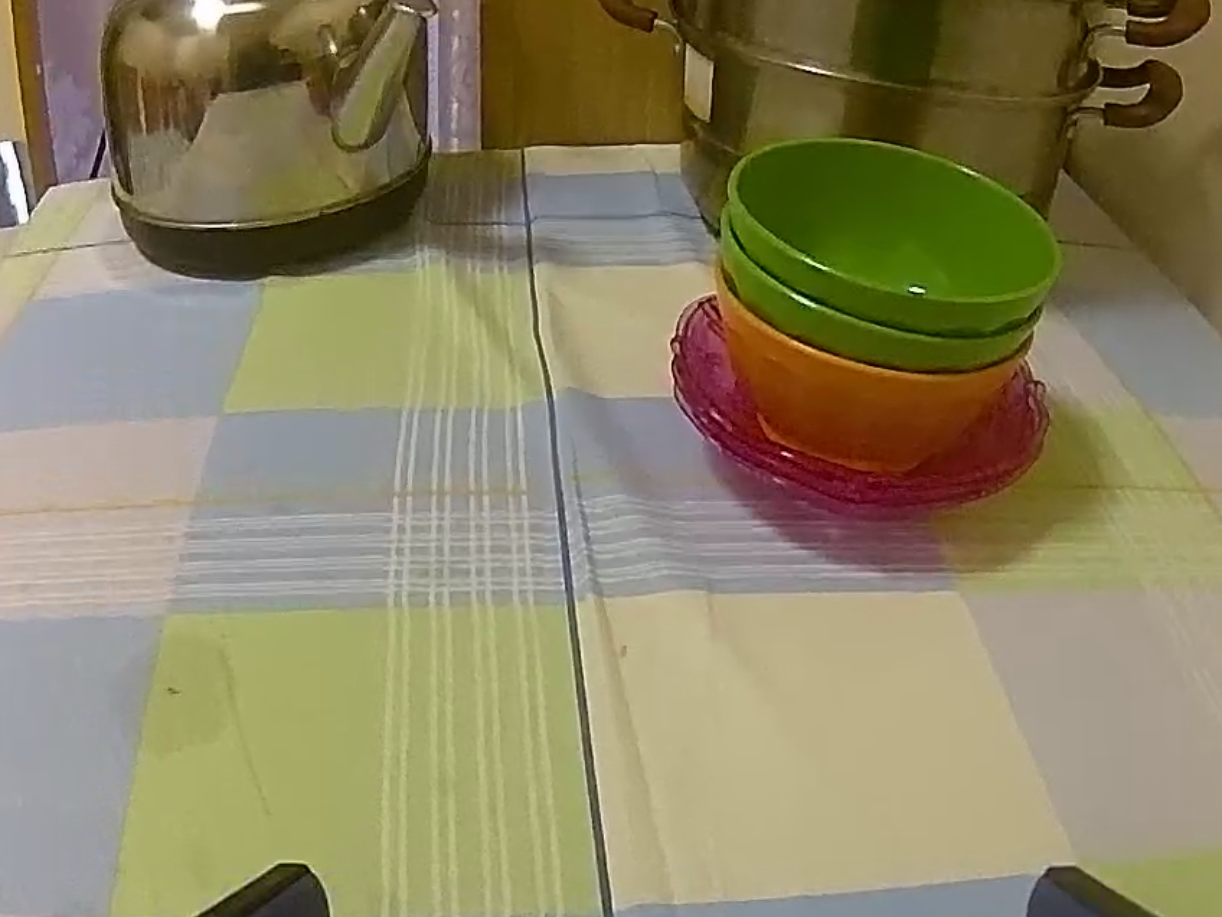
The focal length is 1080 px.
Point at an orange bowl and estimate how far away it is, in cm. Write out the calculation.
Position in the image: (846, 413)
Endpoints: (730, 352), (976, 419)
Span in the image = sqrt((976 - 730)^2 + (419 - 352)^2) = 255 px
Real span ≈ 11.2 cm
Depth = focal length * real span / span in the image = 1080 * 11.2 / 255 = 47.4 cm
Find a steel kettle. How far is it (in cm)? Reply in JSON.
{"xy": [261, 61], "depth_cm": 53.5}
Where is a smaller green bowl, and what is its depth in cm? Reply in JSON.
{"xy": [781, 309], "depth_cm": 42.1}
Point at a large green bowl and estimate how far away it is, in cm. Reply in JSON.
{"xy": [878, 229], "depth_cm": 49.8}
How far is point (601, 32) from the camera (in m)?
0.728
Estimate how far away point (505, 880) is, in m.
0.357
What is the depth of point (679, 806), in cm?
38.2
